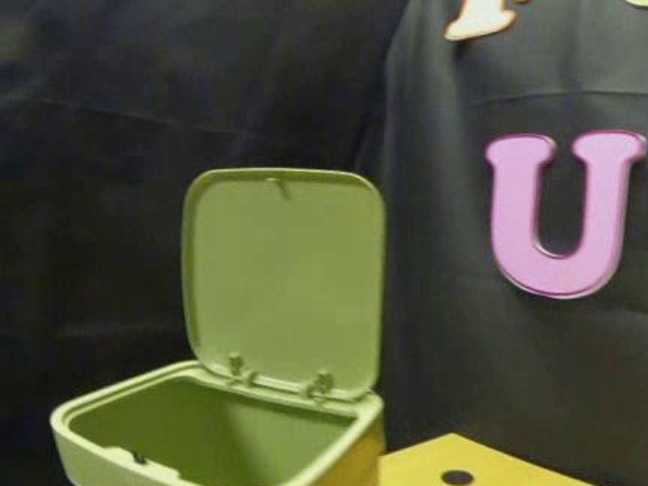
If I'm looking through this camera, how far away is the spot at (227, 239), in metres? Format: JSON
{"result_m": 0.428}
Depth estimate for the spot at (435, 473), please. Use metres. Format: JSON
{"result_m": 0.706}
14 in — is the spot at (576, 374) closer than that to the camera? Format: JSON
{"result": false}
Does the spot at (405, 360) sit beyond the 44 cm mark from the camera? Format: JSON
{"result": true}
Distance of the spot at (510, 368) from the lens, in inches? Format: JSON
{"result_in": 29.8}
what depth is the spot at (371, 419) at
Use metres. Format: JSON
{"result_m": 0.325}
